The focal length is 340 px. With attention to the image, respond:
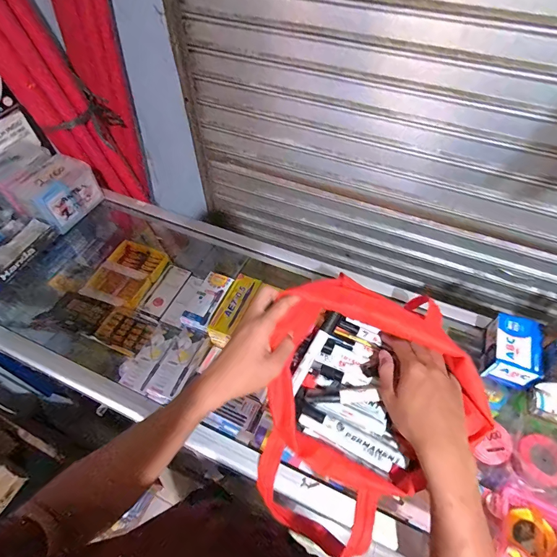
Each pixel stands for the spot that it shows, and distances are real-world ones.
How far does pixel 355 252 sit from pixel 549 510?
738 millimetres

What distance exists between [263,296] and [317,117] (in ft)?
1.863

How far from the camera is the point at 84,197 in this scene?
67.7 cm

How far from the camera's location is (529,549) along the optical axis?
1.843ft

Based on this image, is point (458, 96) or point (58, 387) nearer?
point (458, 96)

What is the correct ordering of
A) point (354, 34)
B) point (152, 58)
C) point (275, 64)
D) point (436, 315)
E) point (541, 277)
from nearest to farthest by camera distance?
1. point (436, 315)
2. point (354, 34)
3. point (275, 64)
4. point (541, 277)
5. point (152, 58)

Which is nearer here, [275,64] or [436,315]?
[436,315]

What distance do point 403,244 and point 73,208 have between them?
821 millimetres

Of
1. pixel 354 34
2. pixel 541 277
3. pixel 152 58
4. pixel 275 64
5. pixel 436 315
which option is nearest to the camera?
pixel 436 315

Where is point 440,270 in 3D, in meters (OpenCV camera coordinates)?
(0.473, -0.024, 1.001)

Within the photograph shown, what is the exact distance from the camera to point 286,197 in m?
1.079

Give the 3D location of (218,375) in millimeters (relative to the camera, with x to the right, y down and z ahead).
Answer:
(-66, 108, 380)

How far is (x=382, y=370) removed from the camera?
16.98 inches

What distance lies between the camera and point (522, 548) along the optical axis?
22.28 inches

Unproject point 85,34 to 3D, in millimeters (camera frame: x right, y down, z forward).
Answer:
(-457, -577, 814)

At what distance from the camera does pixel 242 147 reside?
3.146 feet

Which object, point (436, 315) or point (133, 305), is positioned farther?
point (133, 305)

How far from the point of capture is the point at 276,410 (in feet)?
1.380

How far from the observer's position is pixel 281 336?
416 mm

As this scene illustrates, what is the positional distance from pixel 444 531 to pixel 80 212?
75.7 cm

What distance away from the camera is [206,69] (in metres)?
0.823

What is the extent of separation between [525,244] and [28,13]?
1.257m

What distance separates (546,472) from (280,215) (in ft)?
2.928
